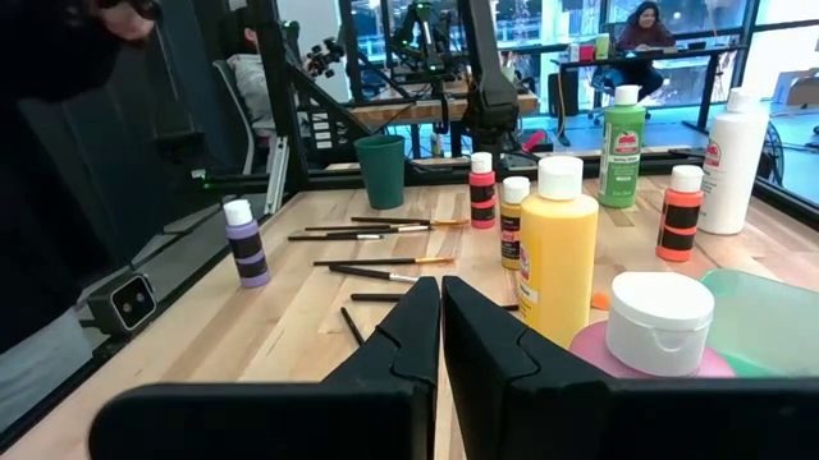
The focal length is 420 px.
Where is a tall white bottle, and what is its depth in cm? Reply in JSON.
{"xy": [733, 161], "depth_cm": 45.4}
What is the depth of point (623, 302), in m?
0.124
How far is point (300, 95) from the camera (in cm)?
75.5
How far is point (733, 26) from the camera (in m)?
3.547
